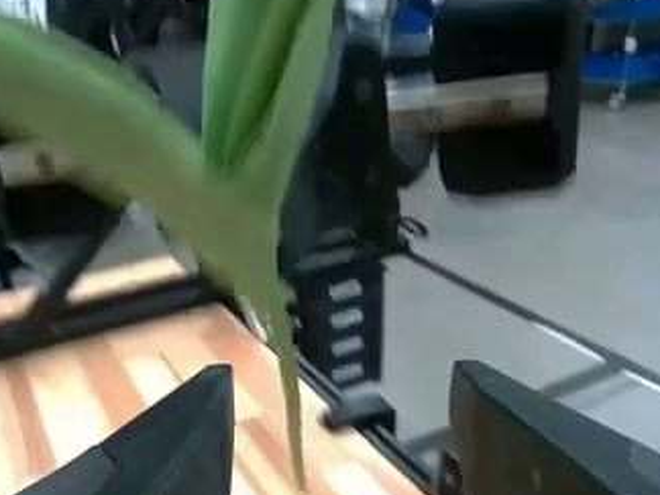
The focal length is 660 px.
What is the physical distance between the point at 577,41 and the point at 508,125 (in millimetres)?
30

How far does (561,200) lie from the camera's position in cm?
389.4

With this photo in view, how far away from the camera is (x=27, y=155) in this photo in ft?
0.66

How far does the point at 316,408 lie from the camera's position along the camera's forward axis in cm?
58.5

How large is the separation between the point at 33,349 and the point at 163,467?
0.70m

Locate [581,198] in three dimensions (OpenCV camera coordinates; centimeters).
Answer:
(144.4, -27.9, 391.1)

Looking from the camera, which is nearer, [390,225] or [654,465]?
[654,465]

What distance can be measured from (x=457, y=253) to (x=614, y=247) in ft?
2.41

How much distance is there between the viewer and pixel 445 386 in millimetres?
2140

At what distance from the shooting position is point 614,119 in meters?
5.56

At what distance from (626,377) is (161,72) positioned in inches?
89.45

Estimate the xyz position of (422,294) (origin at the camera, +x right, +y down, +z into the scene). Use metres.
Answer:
(0.386, 0.200, 2.814)

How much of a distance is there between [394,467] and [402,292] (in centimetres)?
235.1

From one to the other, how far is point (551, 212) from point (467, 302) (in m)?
1.25

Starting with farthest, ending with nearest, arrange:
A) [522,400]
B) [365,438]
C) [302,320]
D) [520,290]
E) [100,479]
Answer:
[520,290]
[302,320]
[365,438]
[522,400]
[100,479]

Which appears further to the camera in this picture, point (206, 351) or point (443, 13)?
point (206, 351)

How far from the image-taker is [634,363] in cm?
224.5

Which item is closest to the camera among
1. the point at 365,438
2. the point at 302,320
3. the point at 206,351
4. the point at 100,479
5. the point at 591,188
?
the point at 100,479

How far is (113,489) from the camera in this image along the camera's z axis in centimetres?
6.2

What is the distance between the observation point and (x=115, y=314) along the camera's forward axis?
2.440ft

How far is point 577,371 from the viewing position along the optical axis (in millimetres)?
2201

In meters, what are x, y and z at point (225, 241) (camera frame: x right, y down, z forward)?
(-0.017, -0.001, 0.108)

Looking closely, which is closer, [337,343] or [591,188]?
[337,343]
